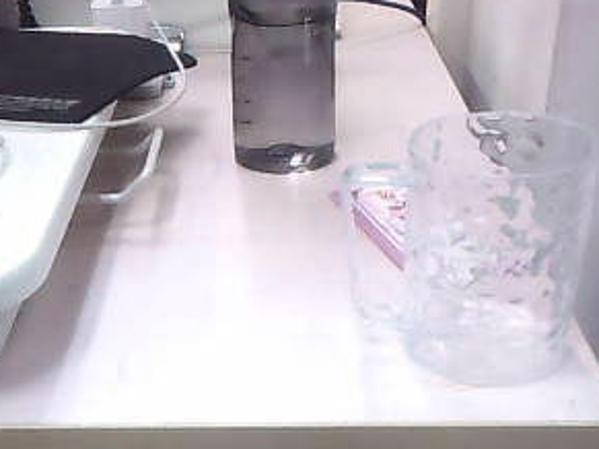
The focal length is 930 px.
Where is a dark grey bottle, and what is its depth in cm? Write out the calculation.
Location: (283, 31)
Edges: (232, 17), (336, 8)
Apparent span = sqrt((336 - 232)^2 + (17 - 8)^2) = 104 px
Physical span: about 6.7 cm
Depth = focal length * physical span / apparent span = 930 * 6.7 / 104 = 59.9 cm
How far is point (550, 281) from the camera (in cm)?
39.2
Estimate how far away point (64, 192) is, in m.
0.471
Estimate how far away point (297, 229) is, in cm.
55.7
